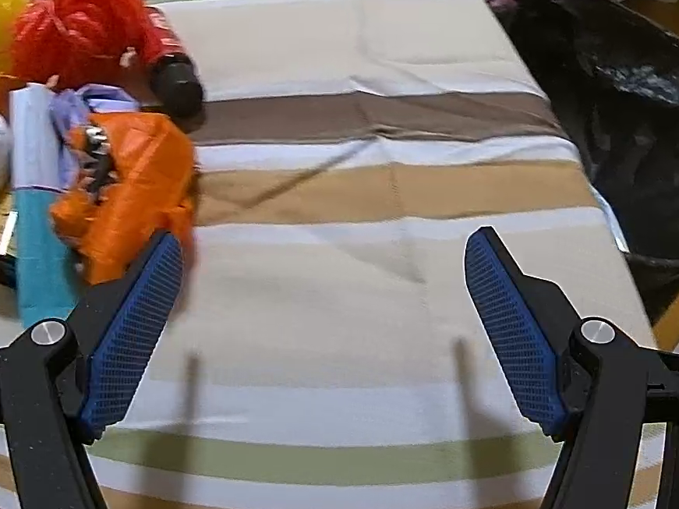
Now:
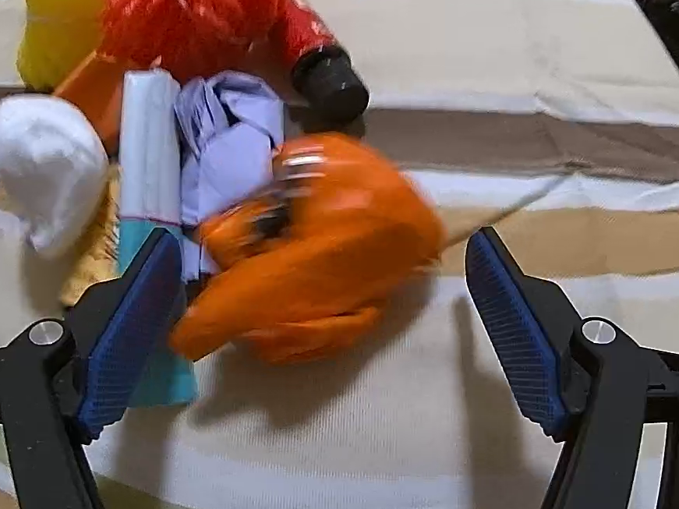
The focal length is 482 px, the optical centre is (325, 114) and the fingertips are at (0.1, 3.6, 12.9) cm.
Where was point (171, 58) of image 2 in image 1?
[60, 74]
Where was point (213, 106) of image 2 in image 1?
[80, 109]
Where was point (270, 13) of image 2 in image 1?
[127, 32]
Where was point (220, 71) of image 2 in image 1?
[88, 82]
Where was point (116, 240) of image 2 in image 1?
[13, 202]
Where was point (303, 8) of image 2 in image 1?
[161, 27]
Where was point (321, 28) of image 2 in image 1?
[172, 41]
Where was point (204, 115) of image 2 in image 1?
[73, 116]
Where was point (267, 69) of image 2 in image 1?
[136, 79]
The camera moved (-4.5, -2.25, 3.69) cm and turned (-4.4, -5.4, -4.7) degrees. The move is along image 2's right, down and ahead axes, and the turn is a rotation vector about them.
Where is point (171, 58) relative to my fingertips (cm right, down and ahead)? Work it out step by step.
In image 1: (60, 74)
Lens distortion: too large to triangulate
Estimated depth ≈ 15.9 cm
Right of the camera ≈ -5.3 cm
Down from the camera ≈ -1.9 cm
From the fingertips = (right, down, depth) - fingertips = (-5.3, -1.9, 15.9) - (0.1, 3.6, 12.9) = (-5.4, -5.5, 3.0) cm
Would the fingertips close on that exact spot? no
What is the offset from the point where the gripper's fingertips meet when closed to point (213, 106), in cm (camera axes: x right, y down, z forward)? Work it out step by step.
In image 1: (80, 109)
Lens distortion: too large to triangulate
Estimated depth ≈ 15.0 cm
Right of the camera = (x - centre x) · depth / focal length = (213 - 325) · 15.0 / 482 = -3.5 cm
Down from the camera = (y - centre y) · depth / focal length = (106 - 114) · 15.0 / 482 = -0.2 cm
From the fingertips = (right, down, depth) - fingertips = (-3.5, -0.2, 15.0) - (0.1, 3.6, 12.9) = (-3.6, -3.8, 2.1) cm
Would the fingertips close on that exact spot? no
